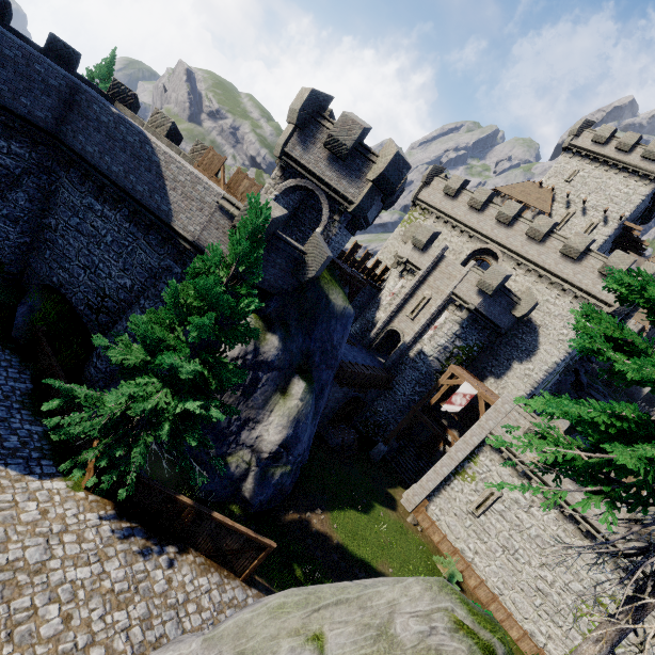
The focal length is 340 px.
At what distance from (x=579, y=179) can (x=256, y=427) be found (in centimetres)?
4433

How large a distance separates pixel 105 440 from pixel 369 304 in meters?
25.9

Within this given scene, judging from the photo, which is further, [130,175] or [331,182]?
[331,182]

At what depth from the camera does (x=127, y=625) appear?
8352mm

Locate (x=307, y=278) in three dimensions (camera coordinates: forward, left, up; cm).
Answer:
(1638, 96, 236)

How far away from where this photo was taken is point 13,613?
706 centimetres

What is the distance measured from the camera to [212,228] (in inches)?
588

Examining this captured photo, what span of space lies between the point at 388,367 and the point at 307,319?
1382 centimetres

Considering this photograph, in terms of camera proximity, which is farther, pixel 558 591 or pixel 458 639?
pixel 558 591

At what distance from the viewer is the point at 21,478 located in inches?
375

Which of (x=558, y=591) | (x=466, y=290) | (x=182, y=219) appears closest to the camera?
(x=182, y=219)

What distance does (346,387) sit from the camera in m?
24.2

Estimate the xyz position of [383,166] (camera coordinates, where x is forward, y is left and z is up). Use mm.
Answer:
(16683, -2739, 7914)

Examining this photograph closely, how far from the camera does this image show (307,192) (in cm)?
2236

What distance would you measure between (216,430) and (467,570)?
19.2 metres

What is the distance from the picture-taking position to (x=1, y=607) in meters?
7.02

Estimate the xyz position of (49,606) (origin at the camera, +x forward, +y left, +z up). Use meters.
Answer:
(7.56, 6.14, -6.14)

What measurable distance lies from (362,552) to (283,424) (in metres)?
8.57

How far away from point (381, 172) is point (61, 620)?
1881 centimetres

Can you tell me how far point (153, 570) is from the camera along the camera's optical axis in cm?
993

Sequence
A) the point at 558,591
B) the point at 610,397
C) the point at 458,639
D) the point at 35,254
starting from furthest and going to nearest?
the point at 610,397, the point at 558,591, the point at 35,254, the point at 458,639

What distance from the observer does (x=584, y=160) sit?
38.6 m

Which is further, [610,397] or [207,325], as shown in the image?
[610,397]
